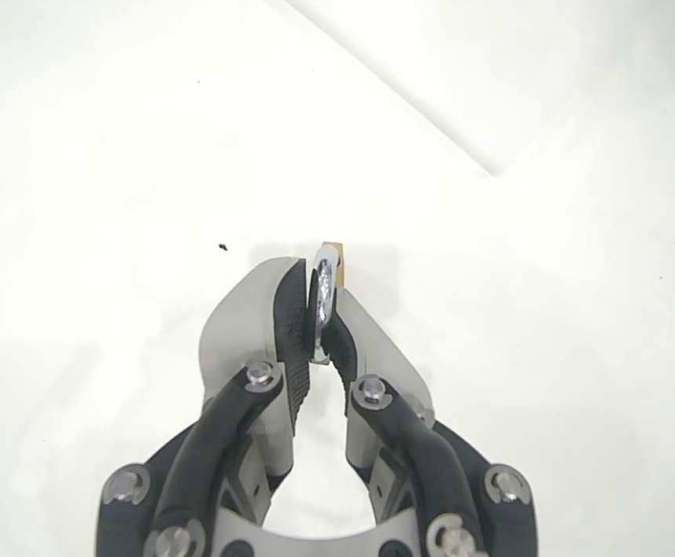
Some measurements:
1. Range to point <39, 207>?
Maybe 16.5 cm.
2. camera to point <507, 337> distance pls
Maybe 18.4 cm.
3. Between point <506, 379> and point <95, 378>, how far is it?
Looks like 19.7 cm.
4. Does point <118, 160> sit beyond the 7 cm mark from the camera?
yep
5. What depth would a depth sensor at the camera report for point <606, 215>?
Around 18.8 cm.
